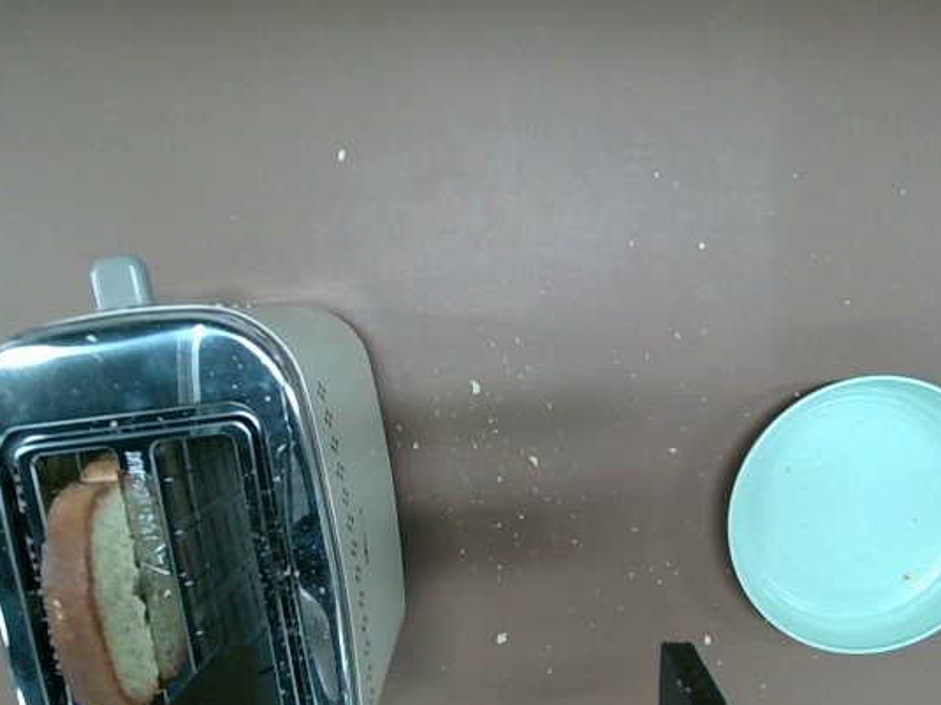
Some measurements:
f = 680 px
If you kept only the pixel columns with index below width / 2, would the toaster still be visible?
Yes
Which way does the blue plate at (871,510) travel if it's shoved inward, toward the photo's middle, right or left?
Left
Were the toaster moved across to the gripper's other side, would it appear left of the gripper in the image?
No
